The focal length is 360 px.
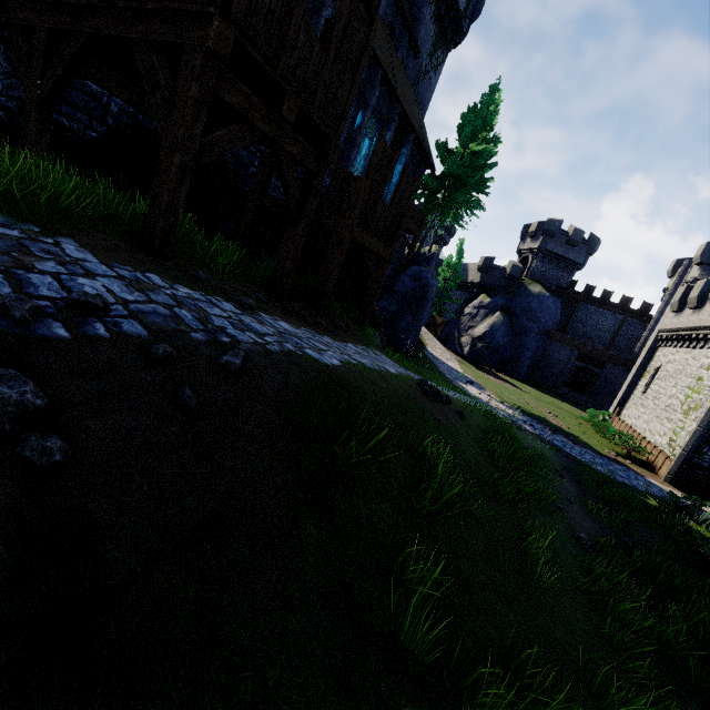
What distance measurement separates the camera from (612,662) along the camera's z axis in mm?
4879

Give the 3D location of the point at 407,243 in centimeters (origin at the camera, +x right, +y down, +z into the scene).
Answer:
(354, -749, 2386)

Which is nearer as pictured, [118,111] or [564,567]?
[564,567]

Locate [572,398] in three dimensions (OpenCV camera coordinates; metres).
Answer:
(21.82, 4.39, 35.53)

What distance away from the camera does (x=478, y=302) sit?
40.9 metres

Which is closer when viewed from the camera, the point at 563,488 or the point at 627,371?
the point at 563,488

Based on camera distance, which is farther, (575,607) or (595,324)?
(595,324)

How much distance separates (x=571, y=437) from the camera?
62.0ft

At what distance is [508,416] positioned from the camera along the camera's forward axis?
18.7 m

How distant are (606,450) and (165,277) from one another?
22870 mm

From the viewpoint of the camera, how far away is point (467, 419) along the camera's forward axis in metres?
8.66

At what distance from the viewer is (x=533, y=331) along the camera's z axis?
37812mm

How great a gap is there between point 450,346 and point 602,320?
18.6m

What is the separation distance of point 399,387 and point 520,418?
51.7 feet

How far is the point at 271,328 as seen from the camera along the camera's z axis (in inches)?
185

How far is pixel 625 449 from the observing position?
2164cm

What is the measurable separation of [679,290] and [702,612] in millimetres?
26897

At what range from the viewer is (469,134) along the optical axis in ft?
77.3

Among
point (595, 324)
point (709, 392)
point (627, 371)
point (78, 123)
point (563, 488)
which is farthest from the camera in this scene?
point (595, 324)

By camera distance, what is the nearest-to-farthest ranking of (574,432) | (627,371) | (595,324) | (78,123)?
(78,123), (574,432), (627,371), (595,324)

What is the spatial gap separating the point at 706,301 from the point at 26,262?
31.0m

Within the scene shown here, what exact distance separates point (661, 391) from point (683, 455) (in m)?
7.71

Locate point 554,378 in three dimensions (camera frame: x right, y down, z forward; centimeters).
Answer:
(2112, 253, 3766)
